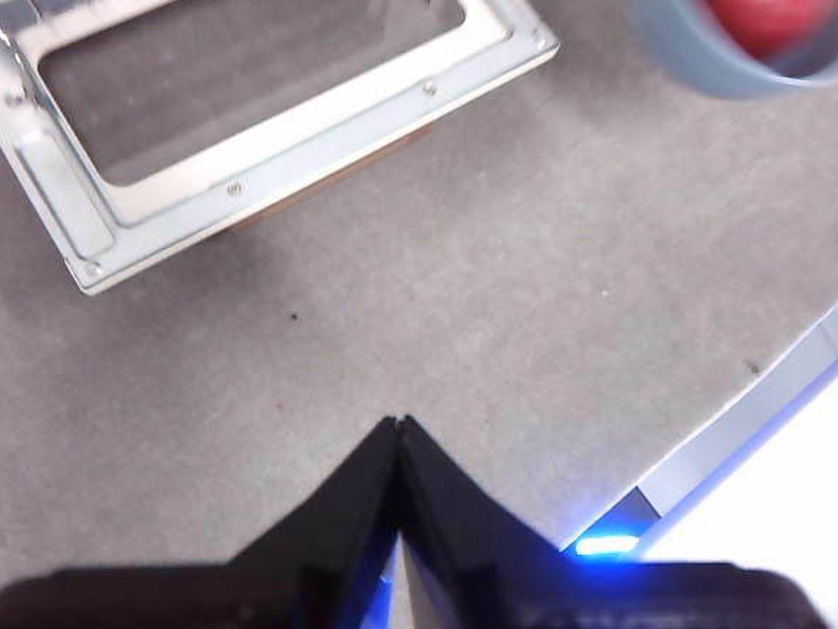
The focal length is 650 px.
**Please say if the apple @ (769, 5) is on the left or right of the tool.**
Right

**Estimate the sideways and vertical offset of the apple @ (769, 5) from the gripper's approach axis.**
Right by 17.2 centimeters and up by 9.6 centimeters

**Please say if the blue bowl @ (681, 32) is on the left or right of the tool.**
Right

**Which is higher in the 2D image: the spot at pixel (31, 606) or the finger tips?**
The finger tips

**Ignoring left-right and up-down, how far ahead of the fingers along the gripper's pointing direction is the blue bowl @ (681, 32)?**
21.3 centimeters

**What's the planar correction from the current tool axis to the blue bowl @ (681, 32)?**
Right by 12.6 centimeters and up by 8.3 centimeters

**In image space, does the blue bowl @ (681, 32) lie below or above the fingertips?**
Above

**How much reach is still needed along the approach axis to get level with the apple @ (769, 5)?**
22.8 centimeters

